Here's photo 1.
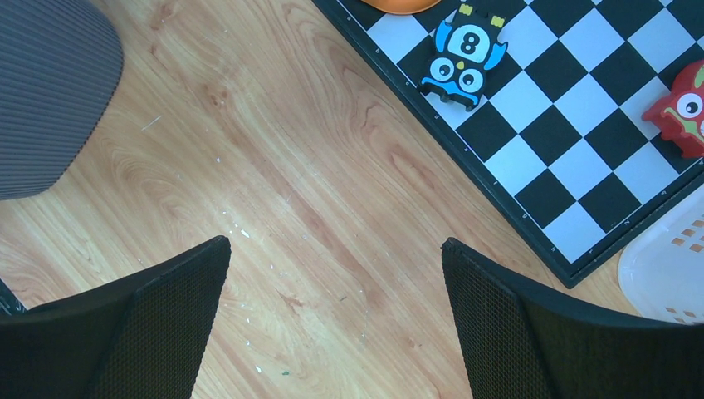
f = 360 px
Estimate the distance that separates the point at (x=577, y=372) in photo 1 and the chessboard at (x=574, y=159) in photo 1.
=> about 26.8 centimetres
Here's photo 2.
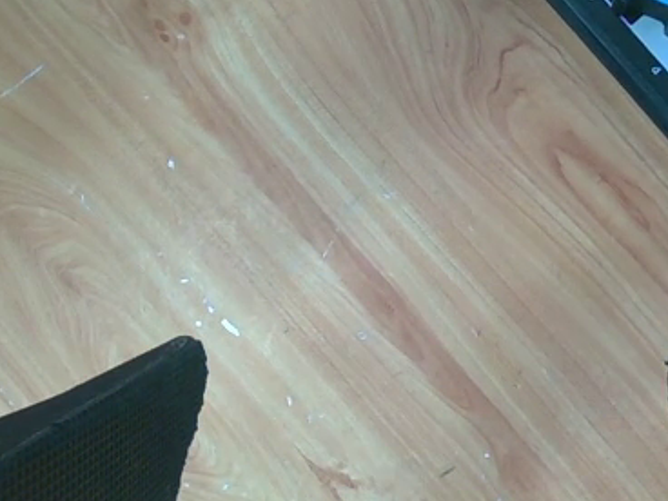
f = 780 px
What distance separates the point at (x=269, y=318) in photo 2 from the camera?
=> about 32.5 centimetres
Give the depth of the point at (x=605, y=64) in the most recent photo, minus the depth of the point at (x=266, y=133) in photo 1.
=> -4.2 centimetres
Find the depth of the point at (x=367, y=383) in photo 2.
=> about 31.7 centimetres
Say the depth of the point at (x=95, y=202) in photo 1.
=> about 33.0 centimetres
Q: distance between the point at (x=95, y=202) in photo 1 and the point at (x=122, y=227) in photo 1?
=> about 3.5 centimetres
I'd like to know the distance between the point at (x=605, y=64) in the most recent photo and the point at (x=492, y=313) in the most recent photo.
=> about 10.5 centimetres
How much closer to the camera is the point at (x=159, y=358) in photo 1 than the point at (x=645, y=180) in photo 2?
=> 19.4 centimetres
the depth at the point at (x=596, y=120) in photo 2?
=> about 29.3 centimetres
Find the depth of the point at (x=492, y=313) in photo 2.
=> about 30.5 centimetres
